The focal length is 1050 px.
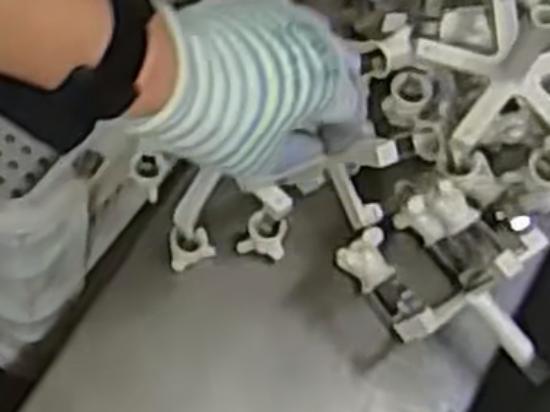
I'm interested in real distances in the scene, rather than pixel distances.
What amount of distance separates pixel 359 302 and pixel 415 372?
0.189ft

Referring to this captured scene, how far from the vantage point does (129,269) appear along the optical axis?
2.405 ft

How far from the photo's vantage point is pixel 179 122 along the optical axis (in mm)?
480

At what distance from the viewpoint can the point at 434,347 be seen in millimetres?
741

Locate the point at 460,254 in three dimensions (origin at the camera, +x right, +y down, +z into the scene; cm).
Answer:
(12.3, 3.2, 76.8)

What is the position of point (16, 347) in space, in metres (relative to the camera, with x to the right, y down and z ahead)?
(-0.228, 0.127, 0.911)

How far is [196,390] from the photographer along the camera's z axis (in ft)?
2.225

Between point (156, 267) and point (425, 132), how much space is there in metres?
0.202

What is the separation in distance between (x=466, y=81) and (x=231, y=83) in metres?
0.271

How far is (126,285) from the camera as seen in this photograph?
0.729 metres

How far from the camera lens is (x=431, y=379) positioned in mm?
728

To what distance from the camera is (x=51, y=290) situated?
30.29 inches

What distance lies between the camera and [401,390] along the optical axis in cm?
72.1

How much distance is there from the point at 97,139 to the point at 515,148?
0.299 m

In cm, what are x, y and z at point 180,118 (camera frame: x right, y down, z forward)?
(-4.3, -4.0, 48.0)

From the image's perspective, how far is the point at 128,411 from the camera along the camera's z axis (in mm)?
670

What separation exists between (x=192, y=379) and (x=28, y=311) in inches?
6.36
